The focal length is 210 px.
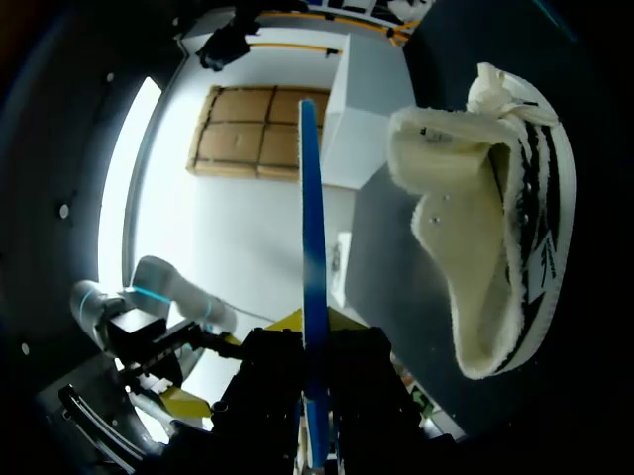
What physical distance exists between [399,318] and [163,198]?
74.08 inches

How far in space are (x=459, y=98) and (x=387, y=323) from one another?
0.393 metres

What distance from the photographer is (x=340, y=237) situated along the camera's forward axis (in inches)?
56.72

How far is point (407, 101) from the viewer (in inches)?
12.16

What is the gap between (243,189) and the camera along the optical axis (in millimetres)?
1480

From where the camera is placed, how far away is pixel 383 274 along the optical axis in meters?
0.412

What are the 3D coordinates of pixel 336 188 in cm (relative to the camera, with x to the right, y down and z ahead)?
(13.8, -34.2, 153.8)

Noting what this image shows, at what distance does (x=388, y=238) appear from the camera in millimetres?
413

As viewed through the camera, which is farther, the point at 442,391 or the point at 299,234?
the point at 299,234

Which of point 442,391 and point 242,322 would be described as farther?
point 242,322

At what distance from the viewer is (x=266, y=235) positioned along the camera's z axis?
149.4 cm

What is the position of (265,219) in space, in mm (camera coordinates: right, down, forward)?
(-375, -111, 1493)

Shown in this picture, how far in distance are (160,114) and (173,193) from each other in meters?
0.951

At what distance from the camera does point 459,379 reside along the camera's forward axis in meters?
0.147

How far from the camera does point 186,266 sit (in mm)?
1436

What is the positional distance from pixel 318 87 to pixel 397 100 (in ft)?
4.739

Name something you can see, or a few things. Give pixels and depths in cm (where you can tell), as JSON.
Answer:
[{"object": "insole", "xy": [314, 248], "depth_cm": 8.6}, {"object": "shoe", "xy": [495, 198]}]
